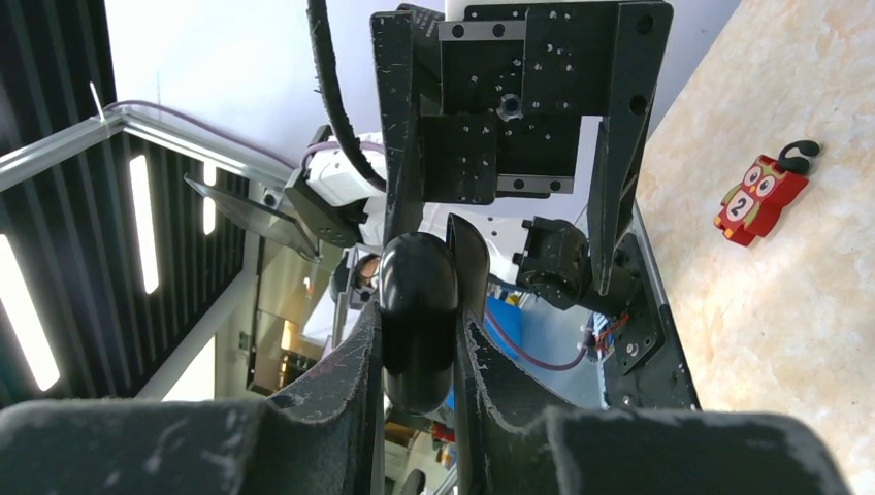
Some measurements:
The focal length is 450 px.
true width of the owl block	2 inches.
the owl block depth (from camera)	14 inches.
